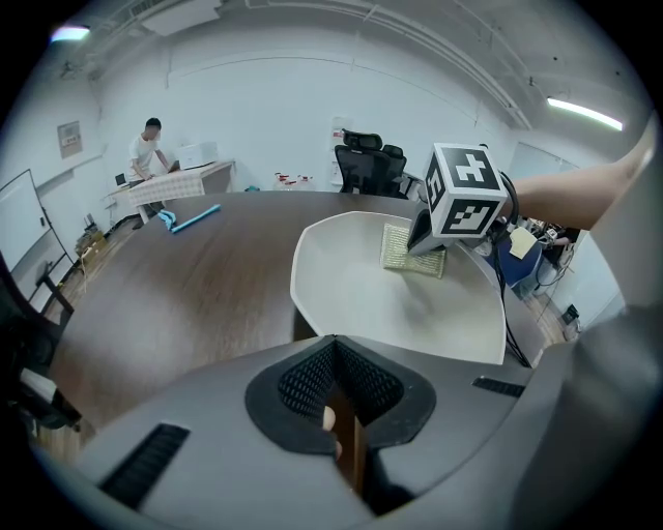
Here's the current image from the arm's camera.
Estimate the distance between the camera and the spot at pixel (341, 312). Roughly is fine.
about 23 centimetres
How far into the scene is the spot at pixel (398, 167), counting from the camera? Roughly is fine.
about 225 centimetres
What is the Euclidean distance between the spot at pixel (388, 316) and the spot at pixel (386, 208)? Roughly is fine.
about 51 centimetres
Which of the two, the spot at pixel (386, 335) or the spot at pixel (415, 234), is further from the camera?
the spot at pixel (415, 234)
